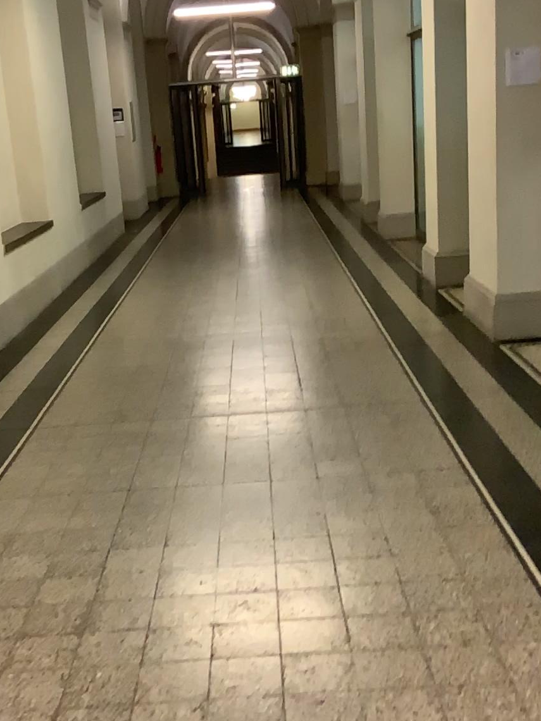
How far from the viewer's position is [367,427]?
4824 mm

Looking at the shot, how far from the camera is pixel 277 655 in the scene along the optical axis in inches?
114

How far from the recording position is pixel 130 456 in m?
4.67

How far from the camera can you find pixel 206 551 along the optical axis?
11.9 feet

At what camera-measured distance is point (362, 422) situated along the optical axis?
489cm

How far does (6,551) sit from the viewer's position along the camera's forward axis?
3704mm

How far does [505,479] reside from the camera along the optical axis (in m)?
4.08

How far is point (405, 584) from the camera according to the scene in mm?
3268

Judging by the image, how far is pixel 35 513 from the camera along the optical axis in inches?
159
